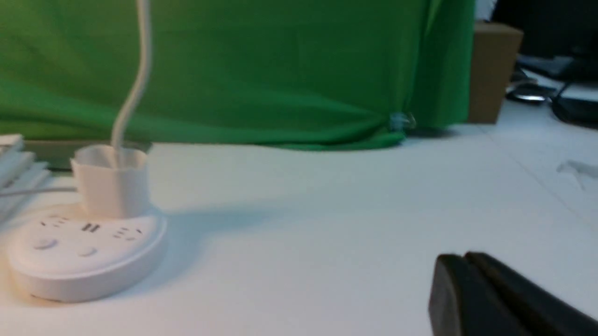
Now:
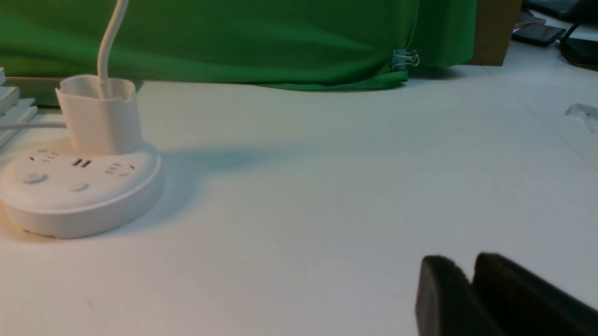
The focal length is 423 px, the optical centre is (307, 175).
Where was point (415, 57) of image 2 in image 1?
[411, 119]
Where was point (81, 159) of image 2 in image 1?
[90, 224]
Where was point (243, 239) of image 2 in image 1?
[244, 302]
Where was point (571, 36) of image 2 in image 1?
[562, 95]
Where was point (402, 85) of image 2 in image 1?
[400, 144]
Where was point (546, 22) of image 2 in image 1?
[538, 82]
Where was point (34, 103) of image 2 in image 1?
[47, 167]
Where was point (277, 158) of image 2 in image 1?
[279, 219]
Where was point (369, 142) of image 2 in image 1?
[368, 202]
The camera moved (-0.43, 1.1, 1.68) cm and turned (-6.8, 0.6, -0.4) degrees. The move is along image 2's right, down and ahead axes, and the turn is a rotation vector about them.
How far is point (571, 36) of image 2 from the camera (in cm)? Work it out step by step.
Same point in image 1: (562, 95)
Lens distortion: small
Without the rotation = (562, 95) rotated by (6.8, -0.6, 0.4) degrees = (564, 44)
Shift in y = 44 - 36 = 8 px, too small to triangulate
Depth by eye ≈ 87.4 cm
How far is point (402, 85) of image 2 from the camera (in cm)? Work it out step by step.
Same point in image 1: (400, 144)
Lens distortion: small
Without the rotation = (400, 144) rotated by (6.8, -0.6, 0.4) degrees = (397, 94)
Shift in y = 94 - 85 = 9 px, too small to triangulate
Depth by eye ≈ 66.5 cm
